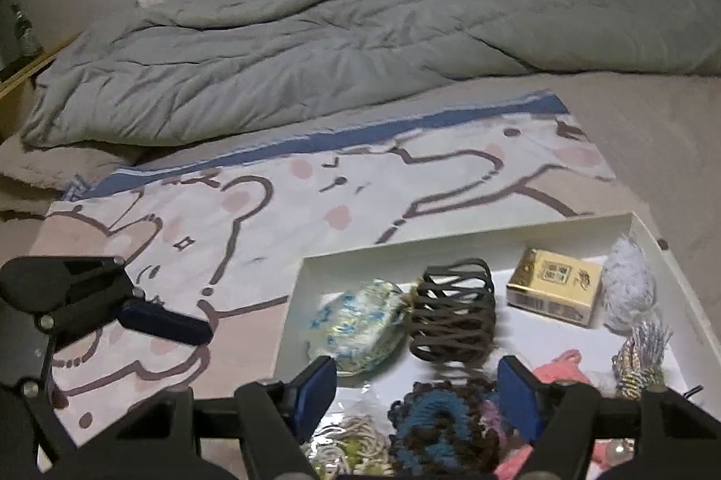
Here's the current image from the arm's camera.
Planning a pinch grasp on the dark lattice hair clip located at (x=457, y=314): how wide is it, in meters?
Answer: 0.064 m.
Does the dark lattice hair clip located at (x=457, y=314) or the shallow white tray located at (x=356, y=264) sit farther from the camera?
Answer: The shallow white tray.
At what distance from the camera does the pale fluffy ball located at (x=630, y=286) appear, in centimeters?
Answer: 30.1 cm.
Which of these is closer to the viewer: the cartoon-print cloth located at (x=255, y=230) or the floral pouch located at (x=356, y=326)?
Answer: The floral pouch.
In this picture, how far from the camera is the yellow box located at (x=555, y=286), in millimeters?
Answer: 333 mm.
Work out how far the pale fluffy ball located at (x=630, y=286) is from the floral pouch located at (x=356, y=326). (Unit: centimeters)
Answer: 22.2 cm.
